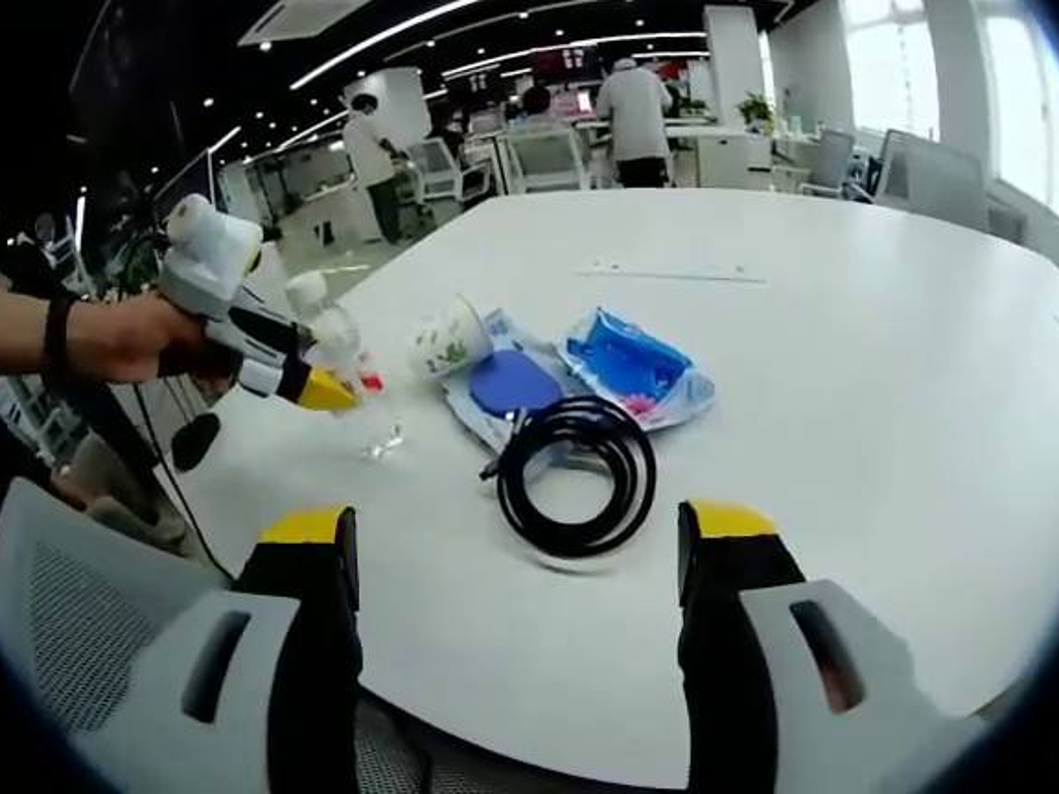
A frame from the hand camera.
Question: Is the cup at (453,341) more than 4 centimeters wide, edge to edge?
Options: Yes | No
Answer: Yes

Question: how big is the cup at (453,341) lengthwise
Options: 4.8 centimeters | 8.6 centimeters
Answer: 8.6 centimeters

Question: Need depth of the cup at (453,341) from the camera.
Options: 99.7 centimeters | 38.1 centimeters | 61.6 centimeters
Answer: 38.1 centimeters

